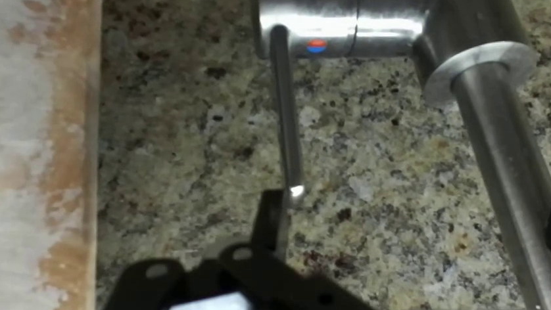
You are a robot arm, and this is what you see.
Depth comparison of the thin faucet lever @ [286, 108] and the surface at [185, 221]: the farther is the surface at [185, 221].
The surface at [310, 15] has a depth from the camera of 0.19 meters.
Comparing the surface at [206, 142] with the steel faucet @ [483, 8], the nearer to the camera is the steel faucet @ [483, 8].
